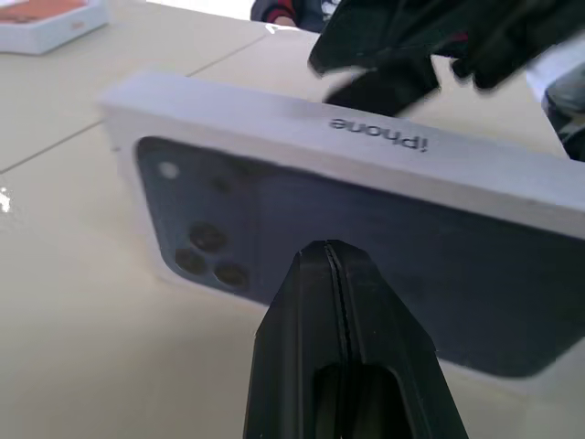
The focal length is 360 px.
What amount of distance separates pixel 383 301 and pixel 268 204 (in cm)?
5.8

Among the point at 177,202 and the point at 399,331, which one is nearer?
the point at 399,331

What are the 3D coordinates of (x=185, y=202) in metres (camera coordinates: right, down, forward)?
(-0.039, -0.007, 0.131)

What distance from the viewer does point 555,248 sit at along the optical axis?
95mm

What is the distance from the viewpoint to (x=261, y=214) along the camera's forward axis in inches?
4.72

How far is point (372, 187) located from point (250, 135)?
38 millimetres

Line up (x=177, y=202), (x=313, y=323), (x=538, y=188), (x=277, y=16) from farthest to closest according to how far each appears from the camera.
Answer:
(x=277, y=16) > (x=177, y=202) > (x=538, y=188) > (x=313, y=323)

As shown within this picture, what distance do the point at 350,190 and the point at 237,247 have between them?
54 mm

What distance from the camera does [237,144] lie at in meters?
0.108

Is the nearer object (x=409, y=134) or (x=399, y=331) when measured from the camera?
(x=399, y=331)

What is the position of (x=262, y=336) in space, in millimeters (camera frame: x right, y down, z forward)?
(-6, 22, 68)

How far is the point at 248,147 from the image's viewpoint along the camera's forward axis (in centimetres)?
10.7

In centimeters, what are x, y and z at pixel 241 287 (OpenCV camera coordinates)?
(-2.3, 3.0, 16.1)

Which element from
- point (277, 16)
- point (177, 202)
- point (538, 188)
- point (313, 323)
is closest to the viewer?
point (313, 323)

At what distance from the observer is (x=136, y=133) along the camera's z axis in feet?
0.385

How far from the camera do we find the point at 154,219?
0.141 m

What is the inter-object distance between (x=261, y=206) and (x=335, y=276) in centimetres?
5.2

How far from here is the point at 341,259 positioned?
0.253 ft

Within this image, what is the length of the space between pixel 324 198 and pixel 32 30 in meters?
0.475

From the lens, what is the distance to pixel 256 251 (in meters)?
0.135

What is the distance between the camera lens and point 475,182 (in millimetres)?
91

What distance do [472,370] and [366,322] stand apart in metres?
0.106

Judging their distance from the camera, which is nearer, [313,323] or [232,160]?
[313,323]
